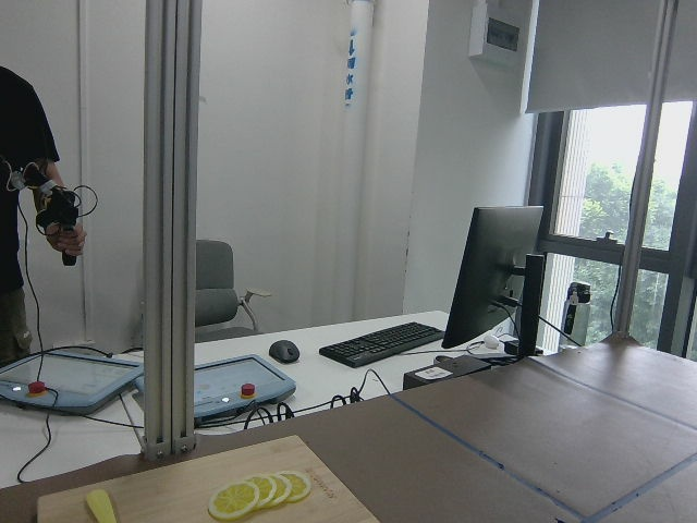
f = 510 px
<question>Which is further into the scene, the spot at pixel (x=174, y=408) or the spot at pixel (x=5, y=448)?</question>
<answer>the spot at pixel (x=5, y=448)</answer>
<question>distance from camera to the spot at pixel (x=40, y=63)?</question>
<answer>around 212 cm</answer>
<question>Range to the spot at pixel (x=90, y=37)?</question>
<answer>around 221 cm</answer>
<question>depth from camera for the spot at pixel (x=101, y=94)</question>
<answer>around 227 cm</answer>
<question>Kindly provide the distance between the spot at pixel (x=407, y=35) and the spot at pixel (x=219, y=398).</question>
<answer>around 206 cm</answer>
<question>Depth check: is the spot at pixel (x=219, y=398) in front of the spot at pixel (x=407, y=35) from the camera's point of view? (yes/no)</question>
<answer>yes</answer>
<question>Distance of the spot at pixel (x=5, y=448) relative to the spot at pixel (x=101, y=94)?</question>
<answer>around 184 cm</answer>
